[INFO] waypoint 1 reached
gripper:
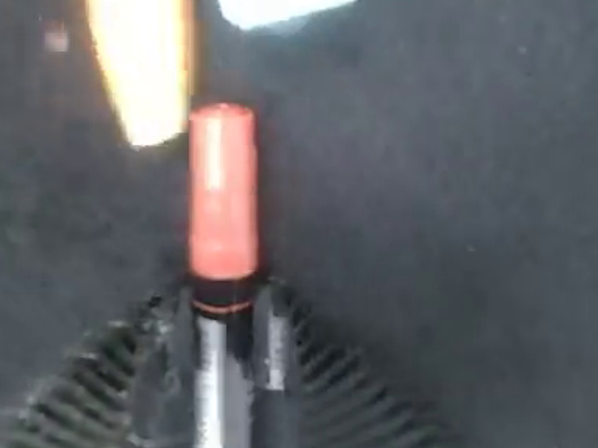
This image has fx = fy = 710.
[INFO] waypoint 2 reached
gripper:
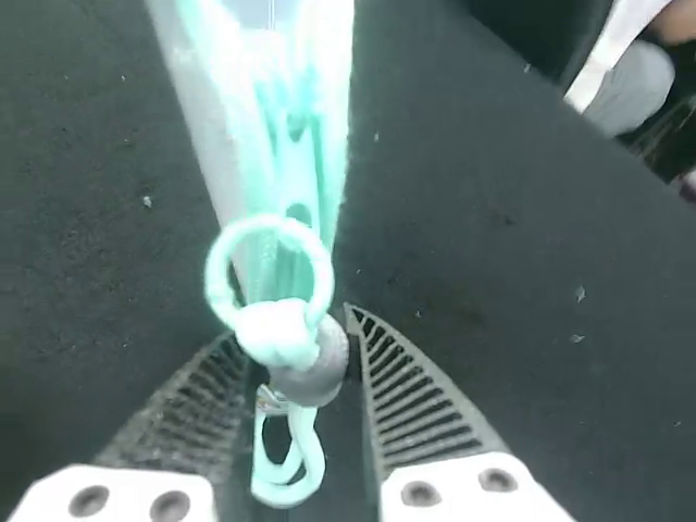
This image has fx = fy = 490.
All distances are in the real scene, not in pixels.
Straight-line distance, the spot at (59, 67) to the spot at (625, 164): 43.9 cm.
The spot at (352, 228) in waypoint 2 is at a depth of 31.8 cm.
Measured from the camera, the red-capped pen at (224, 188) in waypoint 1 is 10.5 cm away.
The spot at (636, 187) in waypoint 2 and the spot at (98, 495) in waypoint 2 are 45.0 cm apart.
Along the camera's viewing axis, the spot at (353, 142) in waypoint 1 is 11.5 cm out.
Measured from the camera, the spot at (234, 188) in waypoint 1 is 10.5 cm away.
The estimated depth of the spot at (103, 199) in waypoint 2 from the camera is 28.1 cm.
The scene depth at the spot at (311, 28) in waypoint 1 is 10.8 cm.
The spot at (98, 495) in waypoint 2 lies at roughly 7.3 cm from the camera.
